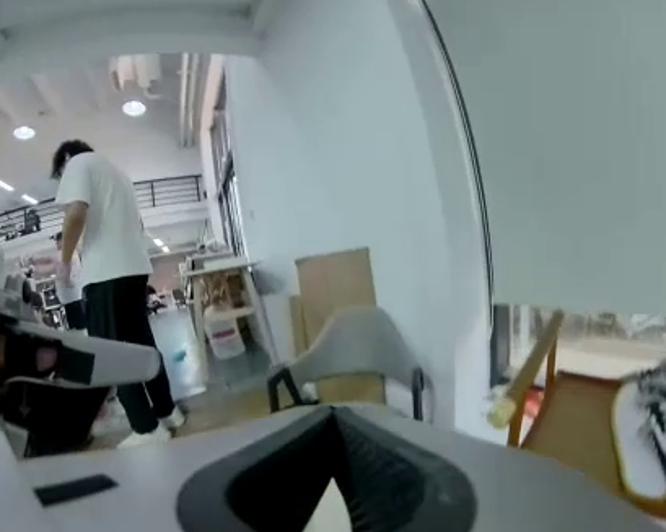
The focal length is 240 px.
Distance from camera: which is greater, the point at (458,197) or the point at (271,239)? The point at (271,239)
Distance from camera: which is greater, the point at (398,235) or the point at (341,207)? The point at (341,207)
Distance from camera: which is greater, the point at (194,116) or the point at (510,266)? The point at (194,116)
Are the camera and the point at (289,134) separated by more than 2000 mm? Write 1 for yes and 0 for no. 0
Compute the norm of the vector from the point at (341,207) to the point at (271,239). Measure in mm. 1035 mm
